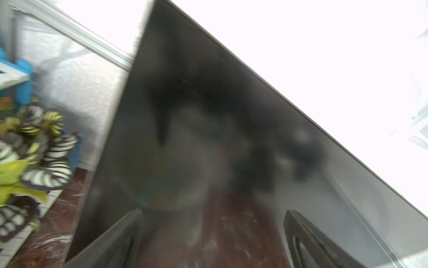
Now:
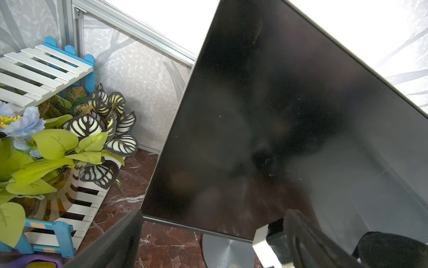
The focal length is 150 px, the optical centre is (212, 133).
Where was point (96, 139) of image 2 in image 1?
[8, 169]
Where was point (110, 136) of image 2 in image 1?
[31, 165]
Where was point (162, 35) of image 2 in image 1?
[124, 51]
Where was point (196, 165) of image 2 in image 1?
[133, 210]
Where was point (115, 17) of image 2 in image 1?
[66, 24]
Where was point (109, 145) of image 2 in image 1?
[27, 177]
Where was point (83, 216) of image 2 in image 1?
out of view
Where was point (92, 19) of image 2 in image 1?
[36, 22]
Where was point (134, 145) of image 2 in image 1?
[67, 175]
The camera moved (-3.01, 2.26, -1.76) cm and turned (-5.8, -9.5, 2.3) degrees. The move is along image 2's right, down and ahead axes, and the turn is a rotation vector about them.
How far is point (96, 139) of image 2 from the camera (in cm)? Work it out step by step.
Same point in image 1: (8, 169)
Lens distortion: small
Corrected for the turn = (8, 169) rotated by (5.8, 9.5, -2.3) degrees = (70, 155)
Parallax in x = 70 - 96 = -26 px
Pixels from centre = 70 - 212 = -142 px
Depth = (focal length * move right - pixels from centre * move ahead) / parallax = (150 * (-3.01) - (-142) * (-1.76)) / (-26) = (-451.5 - 249.92) / (-26) = -701.42 / (-26) = 27.0 cm
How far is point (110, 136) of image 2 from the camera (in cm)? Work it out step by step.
Same point in image 1: (31, 165)
Lens distortion: small
Corrected for the turn = (31, 165) rotated by (5.8, 9.5, -2.3) degrees = (85, 151)
Parallax in x = 85 - 110 = -25 px
Pixels from centre = 85 - 212 = -127 px
Depth = (focal length * move right - pixels from centre * move ahead) / parallax = (150 * (-3.01) - (-127) * (-1.76)) / (-25) = (-451.5 - 223.52) / (-25) = -675.02 / (-25) = 27.0 cm
